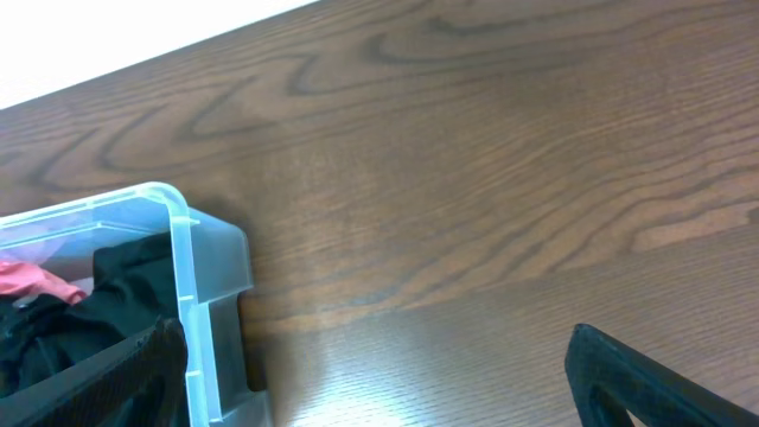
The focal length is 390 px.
[request] I need to know which of the dark garment at (56, 332) and the container at (53, 236) is closer to the gripper fingertips.
[reply] I'd say the container.
